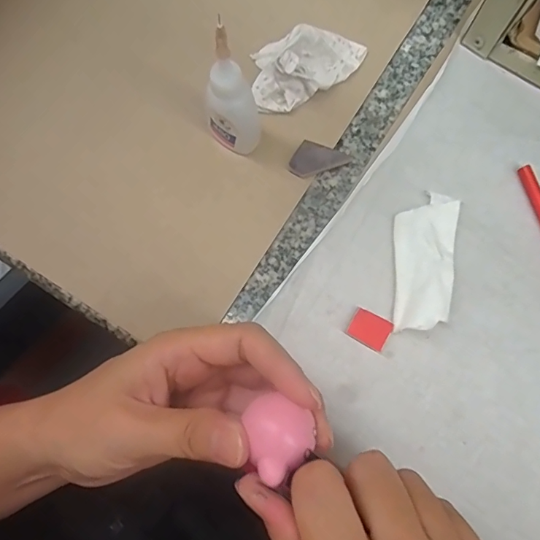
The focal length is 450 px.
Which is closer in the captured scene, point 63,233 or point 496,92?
point 496,92

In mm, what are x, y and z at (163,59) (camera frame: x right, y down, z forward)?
(-94, -184, 393)

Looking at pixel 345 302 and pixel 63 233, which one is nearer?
pixel 345 302

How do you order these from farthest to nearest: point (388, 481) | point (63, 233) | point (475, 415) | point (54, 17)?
point (63, 233), point (54, 17), point (475, 415), point (388, 481)

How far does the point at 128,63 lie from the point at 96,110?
0.157 ft

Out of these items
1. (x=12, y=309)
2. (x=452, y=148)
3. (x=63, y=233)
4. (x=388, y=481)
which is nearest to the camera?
(x=388, y=481)

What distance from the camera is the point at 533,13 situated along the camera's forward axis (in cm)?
28.0

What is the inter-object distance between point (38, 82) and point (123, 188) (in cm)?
13.4

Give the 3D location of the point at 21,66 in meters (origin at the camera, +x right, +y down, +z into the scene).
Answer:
(-0.180, -0.147, 0.325)

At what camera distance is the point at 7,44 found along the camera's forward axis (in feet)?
1.029

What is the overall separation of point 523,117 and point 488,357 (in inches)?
6.09

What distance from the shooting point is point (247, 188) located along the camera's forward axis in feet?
1.680

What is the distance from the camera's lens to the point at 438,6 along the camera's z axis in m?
0.306

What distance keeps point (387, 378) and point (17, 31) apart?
34.0 cm

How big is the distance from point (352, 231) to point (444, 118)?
3.77 inches

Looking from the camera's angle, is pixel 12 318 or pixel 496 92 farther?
pixel 12 318

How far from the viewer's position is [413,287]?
26.1 centimetres

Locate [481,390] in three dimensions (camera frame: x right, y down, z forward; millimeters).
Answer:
(119, 68, 252)

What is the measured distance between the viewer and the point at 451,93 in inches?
11.35

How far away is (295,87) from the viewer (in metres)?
0.280

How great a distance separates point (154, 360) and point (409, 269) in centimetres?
15.6

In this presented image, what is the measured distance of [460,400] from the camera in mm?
251

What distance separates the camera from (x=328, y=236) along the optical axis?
0.883 ft
